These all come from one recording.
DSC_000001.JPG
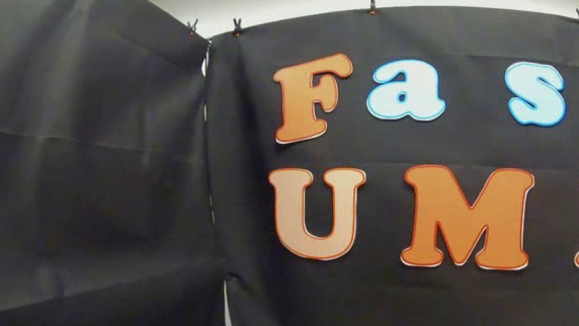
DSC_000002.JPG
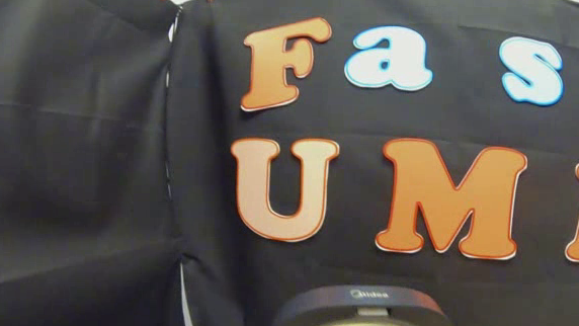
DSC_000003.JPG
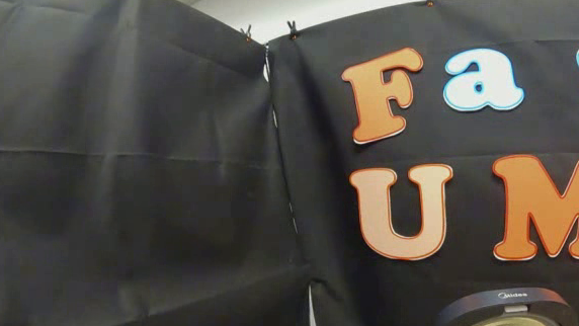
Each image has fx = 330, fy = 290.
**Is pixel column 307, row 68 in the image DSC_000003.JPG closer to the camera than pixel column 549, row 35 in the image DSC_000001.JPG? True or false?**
false

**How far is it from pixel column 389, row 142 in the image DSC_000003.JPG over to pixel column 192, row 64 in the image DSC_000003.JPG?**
0.656 m

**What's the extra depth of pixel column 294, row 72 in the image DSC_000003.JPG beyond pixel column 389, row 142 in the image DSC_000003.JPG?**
0.260 m

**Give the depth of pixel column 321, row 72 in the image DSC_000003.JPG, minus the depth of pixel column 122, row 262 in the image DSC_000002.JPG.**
0.369 m

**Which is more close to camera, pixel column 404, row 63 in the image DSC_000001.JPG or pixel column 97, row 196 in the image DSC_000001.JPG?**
pixel column 97, row 196 in the image DSC_000001.JPG

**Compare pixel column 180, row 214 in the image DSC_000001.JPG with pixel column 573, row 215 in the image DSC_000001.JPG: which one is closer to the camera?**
pixel column 573, row 215 in the image DSC_000001.JPG

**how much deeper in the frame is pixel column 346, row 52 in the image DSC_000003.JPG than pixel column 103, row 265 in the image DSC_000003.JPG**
0.514 m

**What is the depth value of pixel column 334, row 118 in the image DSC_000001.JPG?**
0.986 m

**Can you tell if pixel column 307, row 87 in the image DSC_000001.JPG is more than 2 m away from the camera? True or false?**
false

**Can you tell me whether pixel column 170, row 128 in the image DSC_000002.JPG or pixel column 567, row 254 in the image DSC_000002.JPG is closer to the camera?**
pixel column 567, row 254 in the image DSC_000002.JPG

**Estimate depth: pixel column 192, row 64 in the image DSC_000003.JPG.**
0.910 m

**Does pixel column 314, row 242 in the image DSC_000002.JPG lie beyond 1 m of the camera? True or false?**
false

